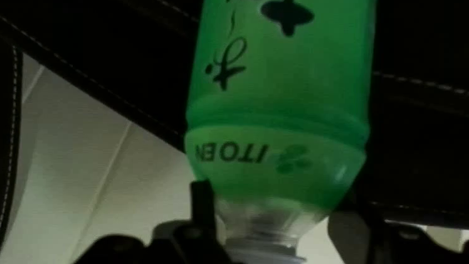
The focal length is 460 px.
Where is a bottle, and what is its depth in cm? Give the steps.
Location: (276, 112)
Endpoints: (187, 111), (367, 122)
Size in pixels = sqrt((367 - 187)^2 + (122 - 111)^2) = 180 px
Physical size ≈ 5.9 cm
Depth = focal length * physical size / size in pixels = 460 * 5.9 / 180 = 15.1 cm
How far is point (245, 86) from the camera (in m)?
0.146
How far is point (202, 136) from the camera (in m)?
0.151
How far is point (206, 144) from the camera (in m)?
0.150
